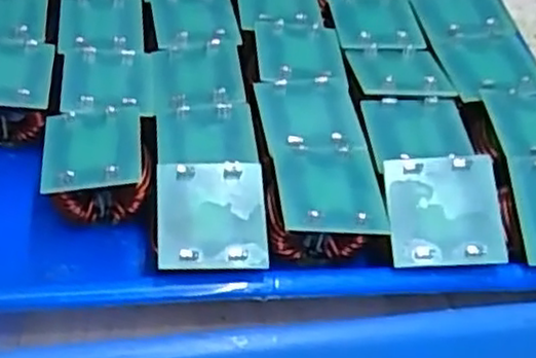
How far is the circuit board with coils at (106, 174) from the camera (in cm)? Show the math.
Edge pixels: (96, 113), (96, 225)
Actual size ≈ 5.3 cm
Size in the image = 225 - 113 = 112 px
Focal length ≈ 740 px
Distance = focal length · actual size / size in the image = 740 · 5.3 / 112 = 35.0 cm
